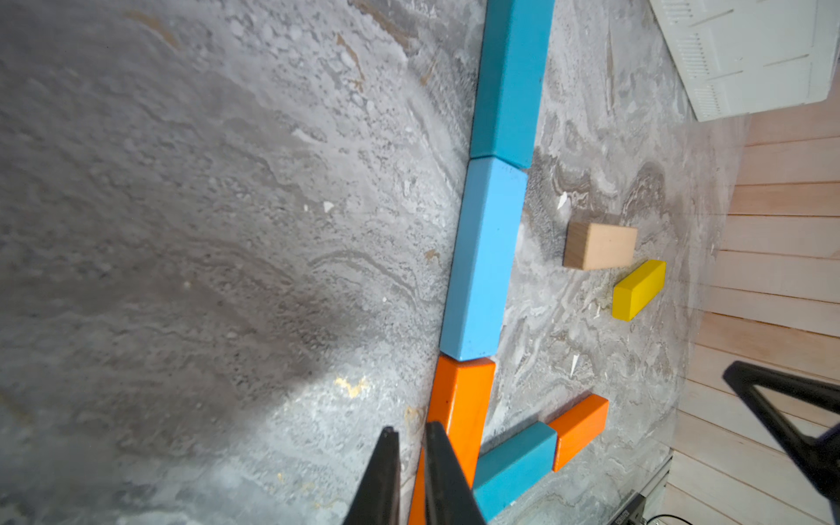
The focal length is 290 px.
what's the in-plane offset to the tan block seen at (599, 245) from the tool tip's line 0.129 m to the right, 0.010 m up
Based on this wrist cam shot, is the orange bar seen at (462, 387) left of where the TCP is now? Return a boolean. false
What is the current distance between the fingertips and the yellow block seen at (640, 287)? 0.271 m
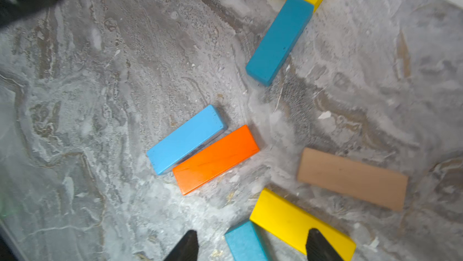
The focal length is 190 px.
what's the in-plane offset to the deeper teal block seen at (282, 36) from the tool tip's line 0.027 m to the right, 0.087 m up
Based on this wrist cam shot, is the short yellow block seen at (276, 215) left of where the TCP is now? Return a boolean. false
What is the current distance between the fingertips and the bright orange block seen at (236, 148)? 0.101 m
